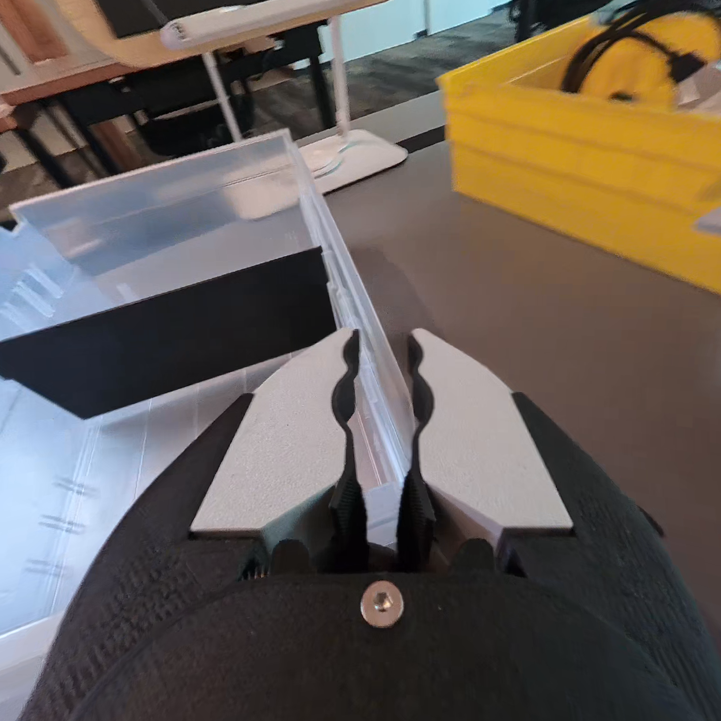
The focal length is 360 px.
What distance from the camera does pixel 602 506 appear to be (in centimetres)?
6.3

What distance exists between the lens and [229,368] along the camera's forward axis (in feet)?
0.819

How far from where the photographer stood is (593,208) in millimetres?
259

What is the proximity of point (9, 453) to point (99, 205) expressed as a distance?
0.196 metres

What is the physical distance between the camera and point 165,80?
4.526 feet

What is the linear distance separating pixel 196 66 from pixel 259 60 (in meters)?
0.262

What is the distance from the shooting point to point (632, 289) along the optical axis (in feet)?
0.794

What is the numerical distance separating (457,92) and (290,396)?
0.327 metres

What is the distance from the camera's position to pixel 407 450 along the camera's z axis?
4.78 inches

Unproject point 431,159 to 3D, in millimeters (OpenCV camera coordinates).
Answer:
(92, -250, 439)

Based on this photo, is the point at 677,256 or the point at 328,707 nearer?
the point at 328,707

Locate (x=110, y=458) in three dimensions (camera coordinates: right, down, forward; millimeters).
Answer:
(-157, 63, 239)

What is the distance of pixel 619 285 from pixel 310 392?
0.261m

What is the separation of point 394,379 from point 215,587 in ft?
0.293

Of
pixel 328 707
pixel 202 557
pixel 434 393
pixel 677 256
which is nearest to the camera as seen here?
pixel 328 707

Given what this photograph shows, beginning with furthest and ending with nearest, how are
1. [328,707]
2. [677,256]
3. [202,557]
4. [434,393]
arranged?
[677,256]
[434,393]
[202,557]
[328,707]

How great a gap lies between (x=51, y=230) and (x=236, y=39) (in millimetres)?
245

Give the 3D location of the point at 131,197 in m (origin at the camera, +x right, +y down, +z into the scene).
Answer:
(-0.182, -0.131, 0.303)

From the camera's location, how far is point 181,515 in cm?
6.8

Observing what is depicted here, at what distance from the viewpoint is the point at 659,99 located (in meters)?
0.300

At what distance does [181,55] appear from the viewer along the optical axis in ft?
1.125

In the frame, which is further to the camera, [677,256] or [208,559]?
[677,256]

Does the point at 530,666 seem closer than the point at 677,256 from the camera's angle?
Yes
